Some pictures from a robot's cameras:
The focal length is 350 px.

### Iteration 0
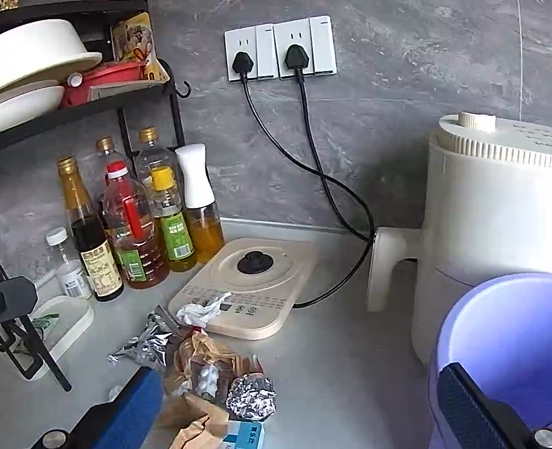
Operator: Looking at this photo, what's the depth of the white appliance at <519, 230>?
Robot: Roughly 215 mm.
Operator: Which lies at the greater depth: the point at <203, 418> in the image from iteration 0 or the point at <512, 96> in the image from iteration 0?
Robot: The point at <512, 96> in the image from iteration 0.
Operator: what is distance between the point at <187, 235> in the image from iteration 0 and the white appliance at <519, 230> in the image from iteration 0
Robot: Roughly 497 mm.

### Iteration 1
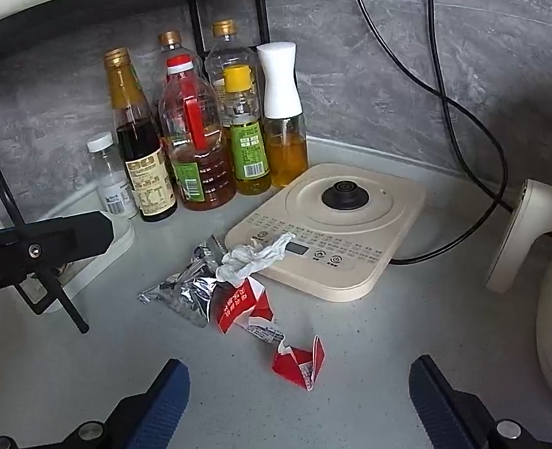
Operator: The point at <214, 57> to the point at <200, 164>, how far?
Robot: Roughly 156 mm.
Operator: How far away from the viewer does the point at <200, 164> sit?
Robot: Roughly 444 mm.
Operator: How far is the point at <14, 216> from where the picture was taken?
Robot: Roughly 237 mm.
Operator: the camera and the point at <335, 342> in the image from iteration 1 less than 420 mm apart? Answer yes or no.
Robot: Yes.

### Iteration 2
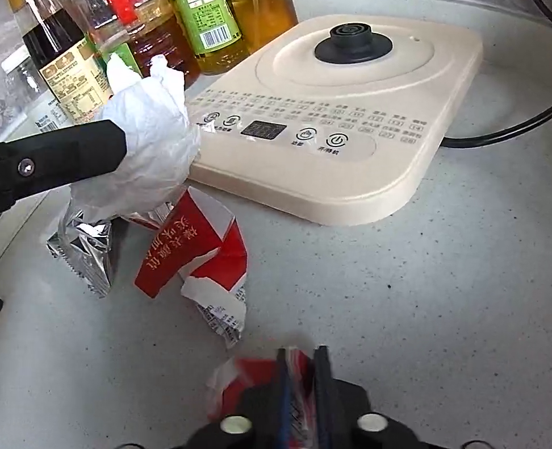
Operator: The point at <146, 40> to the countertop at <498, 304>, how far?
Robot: Roughly 323 mm.
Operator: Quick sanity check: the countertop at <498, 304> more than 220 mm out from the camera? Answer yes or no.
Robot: No.
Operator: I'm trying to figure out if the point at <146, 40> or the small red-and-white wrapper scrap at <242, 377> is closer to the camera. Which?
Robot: The small red-and-white wrapper scrap at <242, 377>.
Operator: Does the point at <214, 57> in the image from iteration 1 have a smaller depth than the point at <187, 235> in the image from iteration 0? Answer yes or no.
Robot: Yes.

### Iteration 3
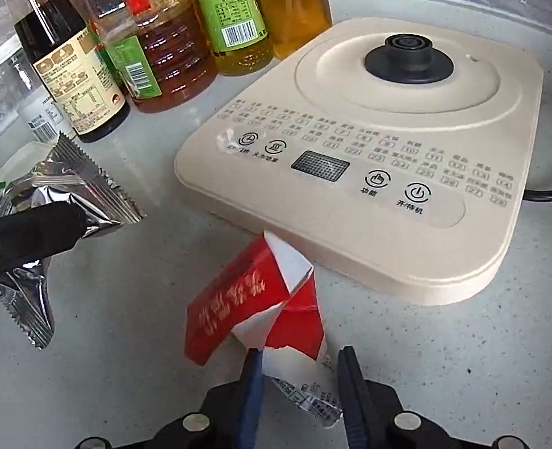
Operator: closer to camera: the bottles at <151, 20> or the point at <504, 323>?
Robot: The point at <504, 323>.

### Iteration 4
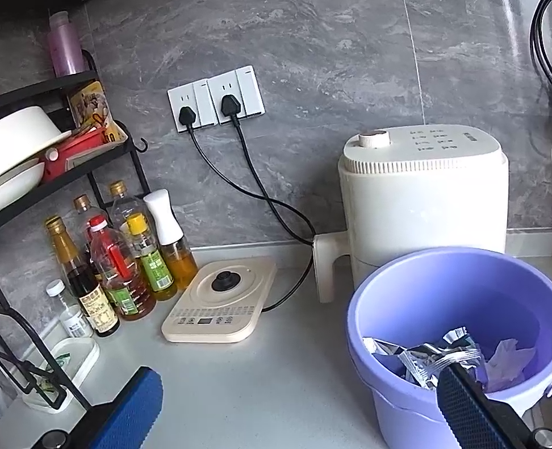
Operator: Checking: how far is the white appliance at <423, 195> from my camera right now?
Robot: Roughly 320 mm.
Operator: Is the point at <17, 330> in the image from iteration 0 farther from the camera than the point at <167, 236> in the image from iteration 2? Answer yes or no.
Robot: Yes.
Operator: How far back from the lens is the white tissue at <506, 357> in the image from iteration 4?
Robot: Roughly 255 mm.
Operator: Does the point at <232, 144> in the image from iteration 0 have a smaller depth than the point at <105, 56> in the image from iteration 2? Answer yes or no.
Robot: No.
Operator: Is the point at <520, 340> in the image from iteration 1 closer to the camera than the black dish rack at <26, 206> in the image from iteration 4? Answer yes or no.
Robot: Yes.
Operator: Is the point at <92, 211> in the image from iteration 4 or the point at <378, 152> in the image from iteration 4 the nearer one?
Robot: The point at <378, 152> in the image from iteration 4.
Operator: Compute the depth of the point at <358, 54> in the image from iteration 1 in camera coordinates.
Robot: Roughly 400 mm.
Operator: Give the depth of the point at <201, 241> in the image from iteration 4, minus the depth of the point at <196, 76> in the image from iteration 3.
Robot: 462 mm.
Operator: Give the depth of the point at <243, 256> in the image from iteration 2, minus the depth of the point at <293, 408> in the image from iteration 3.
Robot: 49 mm.
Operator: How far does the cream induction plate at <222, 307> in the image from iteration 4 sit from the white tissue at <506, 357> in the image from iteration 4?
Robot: Roughly 432 mm.
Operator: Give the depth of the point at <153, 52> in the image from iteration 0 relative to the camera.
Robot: Roughly 529 mm.
